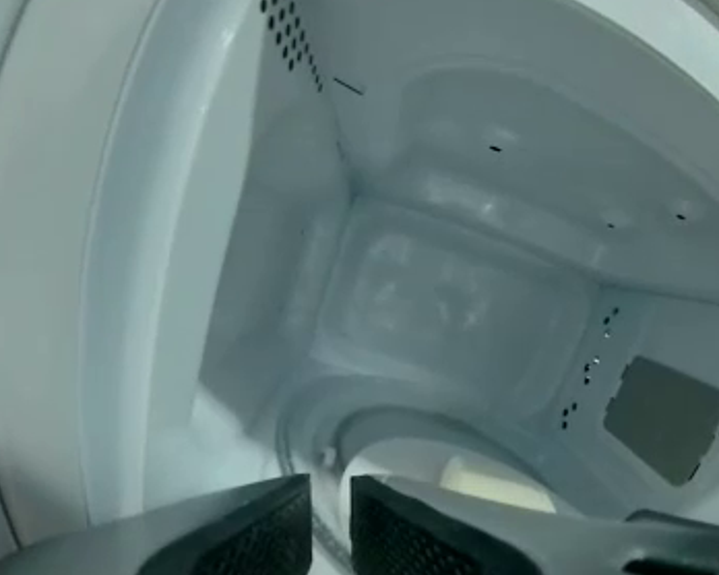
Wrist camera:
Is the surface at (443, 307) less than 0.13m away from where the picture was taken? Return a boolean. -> False
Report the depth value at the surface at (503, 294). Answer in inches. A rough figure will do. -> About 12in
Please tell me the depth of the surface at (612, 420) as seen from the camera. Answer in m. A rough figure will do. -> About 0.22m
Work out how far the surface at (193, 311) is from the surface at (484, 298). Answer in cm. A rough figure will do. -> About 30cm
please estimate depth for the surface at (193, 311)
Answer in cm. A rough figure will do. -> About 7cm
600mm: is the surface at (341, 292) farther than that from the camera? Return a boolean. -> False
